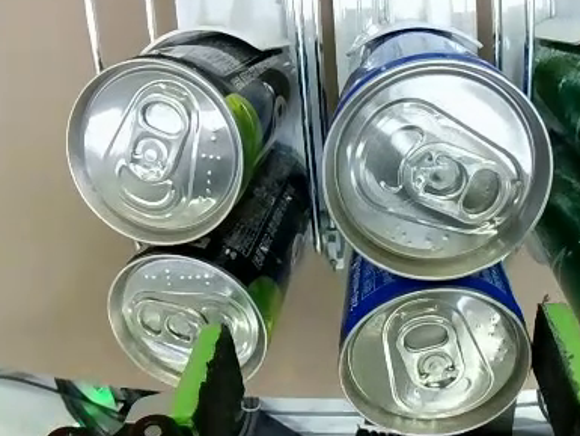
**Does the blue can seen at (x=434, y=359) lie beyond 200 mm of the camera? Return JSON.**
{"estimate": false}

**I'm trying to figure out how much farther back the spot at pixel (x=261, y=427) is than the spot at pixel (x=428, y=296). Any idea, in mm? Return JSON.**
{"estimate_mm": 419}

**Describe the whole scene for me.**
Four unopened drink cans lie on their sides with their silver pull-tab ends facing the camera, two with black and green sides on the left and two blue ones on the right. Metal wires or rails run between and beside them, and something dark green is partly visible at the right edge. Two green and black gripper fingers reach in from the bottom.

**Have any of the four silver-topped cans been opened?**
No, their tops all look sealed.

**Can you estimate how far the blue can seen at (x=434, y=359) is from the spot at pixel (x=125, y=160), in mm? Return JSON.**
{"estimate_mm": 97}

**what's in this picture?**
Two stacks of drink cans on their sides, seen from the pull-tab ends, with green and black gripper fingertips in front.

